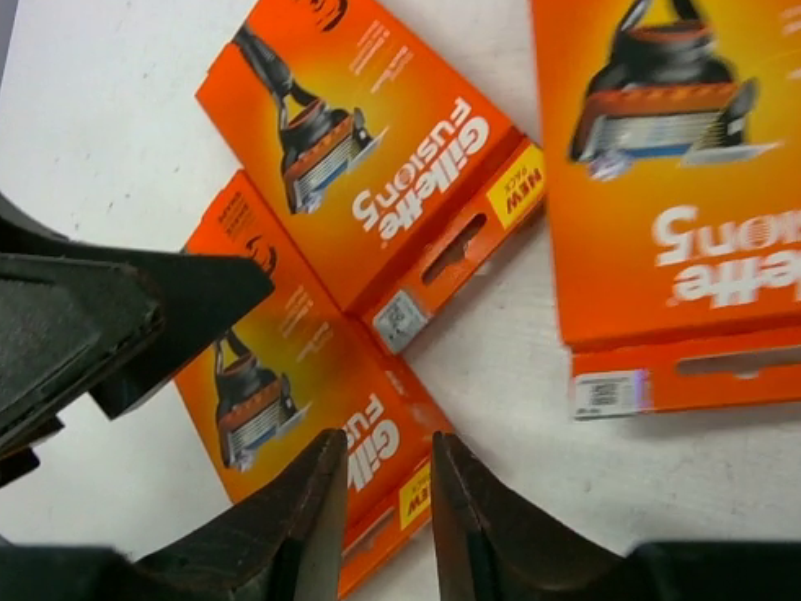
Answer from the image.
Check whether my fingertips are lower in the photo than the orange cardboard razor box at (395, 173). Yes.
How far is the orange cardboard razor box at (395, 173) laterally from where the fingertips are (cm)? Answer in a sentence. Centering the tool tip on the orange cardboard razor box at (395, 173) calls for a sideways translation of 0.5 cm to the right.
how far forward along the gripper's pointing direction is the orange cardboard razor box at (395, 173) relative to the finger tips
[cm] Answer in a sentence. In the gripper's forward direction, the gap from the tips to the orange cardboard razor box at (395, 173) measures 14.3 cm.
